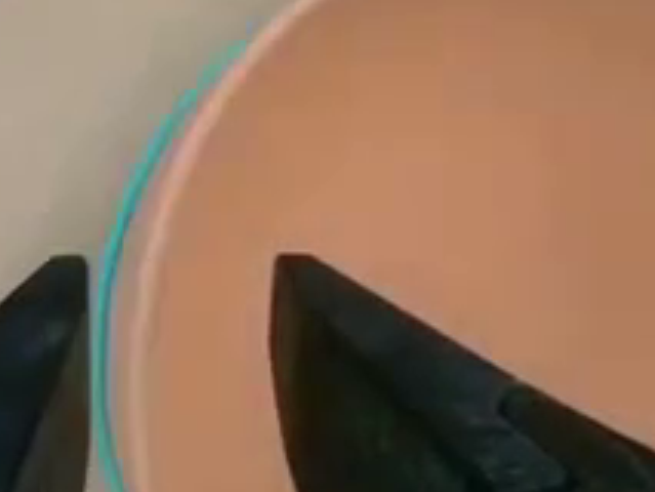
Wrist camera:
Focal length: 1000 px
Question: Compute the norm of the vector from pixel (598, 106) to pixel (447, 293). [centimeters] Number only.
Answer: 4.9

Question: Is pixel (453, 35) further away from the camera than pixel (155, 99)?
Answer: no

Question: How much distance separates the camera from pixel (321, 78)? [centimeters] Number only.
Answer: 18.7

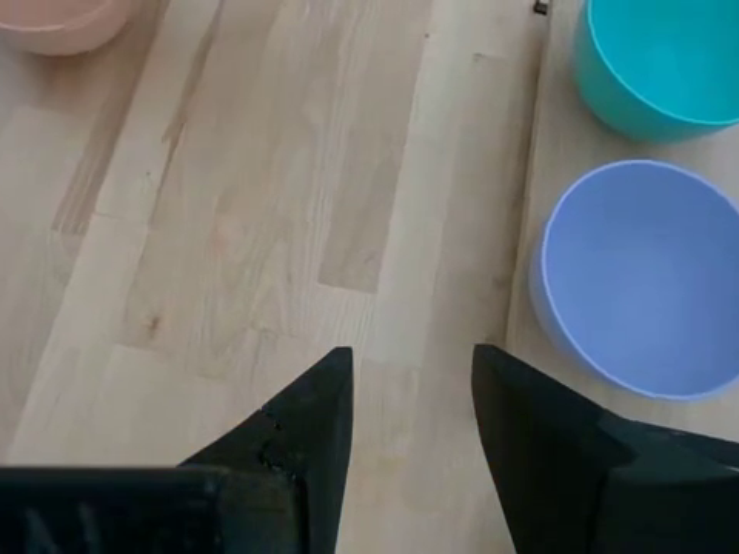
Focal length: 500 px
Question: Compute the norm of the vector from pixel (22, 308) to pixel (608, 390). [centimeters] Number only.
Answer: 43.6

Question: Is pixel (642, 111) further away from the camera than pixel (525, 125)?
Answer: no

Question: How much distance separates the camera from pixel (608, 390)? [centimeters] Number only.
Answer: 35.8

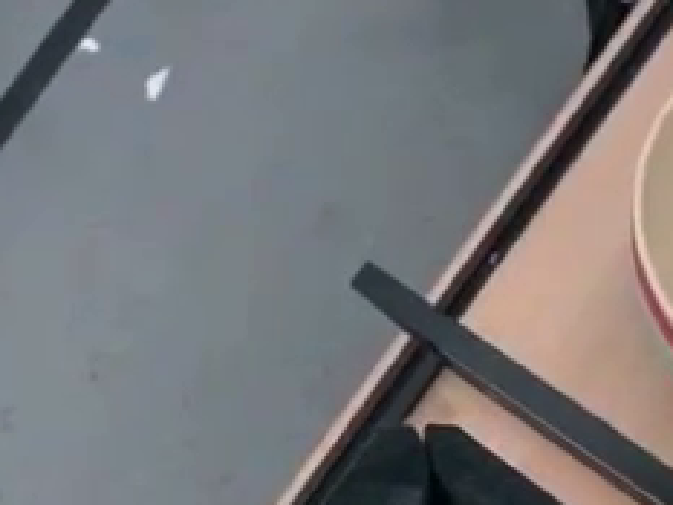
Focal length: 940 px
Question: Compute the norm of the vector from pixel (197, 269) to pixel (163, 105). [centimeters] Number only.
Answer: 30.6

Question: Is pixel (163, 105) further away from the camera than pixel (662, 379)?
Answer: yes

Question: How much distance separates the camera from pixel (397, 373)? [centimeters] Number only.
Answer: 48.6

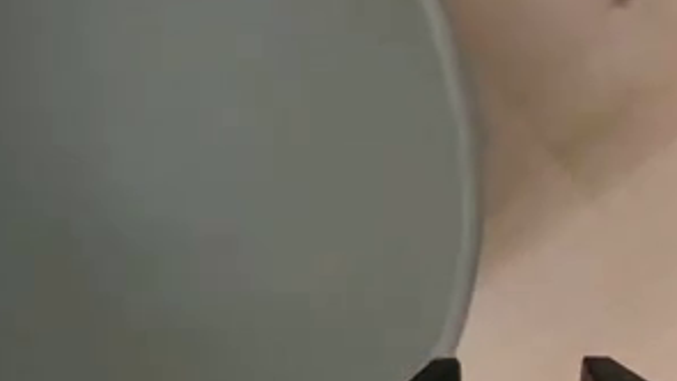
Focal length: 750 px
Question: Compute the norm of the vector from pixel (384, 237) to pixel (51, 88). [centimeters] Number only.
Answer: 9.2

Question: How much distance separates the camera from pixel (377, 122)? [centimeters] Number only.
Answer: 17.8

